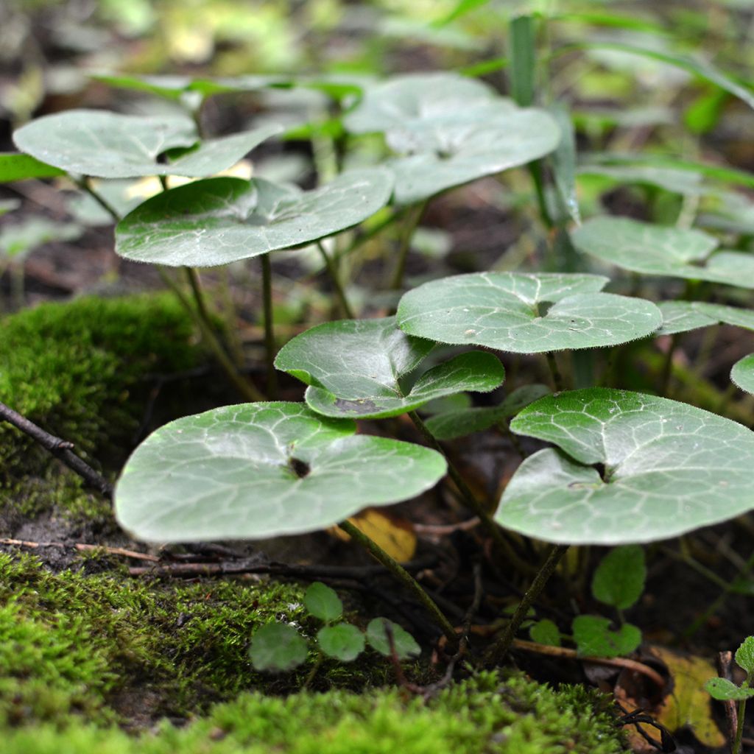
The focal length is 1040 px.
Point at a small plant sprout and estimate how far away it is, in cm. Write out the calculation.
Position in the image: (328, 637)
Edge pixels: (252, 640), (409, 634)
Span in pixels = sqrt((409 - 252)**2 + (640 - 634)**2) = 157 px
Physical span ~ 3.1 cm
Distance = focal length * physical span / span in pixels = 1040 * 3.1 / 157 = 20.5 cm
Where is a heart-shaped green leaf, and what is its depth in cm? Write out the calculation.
Position in the image: (262, 475)
Edge pixels: (118, 486), (443, 459)
Span in pixels = sqrt((443 - 118)**2 + (486 - 459)**2) = 326 px
Physical span ~ 6.3 cm
Distance = focal length * physical span / span in pixels = 1040 * 6.3 / 326 = 20.1 cm
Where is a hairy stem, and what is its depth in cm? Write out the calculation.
Position in the image: (269, 325)
Edge pixels: (264, 254), (272, 397)
Span in pixels = sqrt((272 - 264)**2 + (397 - 254)**2) = 143 px
Physical span ~ 3.9 cm
Distance = focal length * physical span / span in pixels = 1040 * 3.9 / 143 = 28.4 cm
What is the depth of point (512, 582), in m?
0.268
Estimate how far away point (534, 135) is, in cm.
29.4
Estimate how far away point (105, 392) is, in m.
0.280
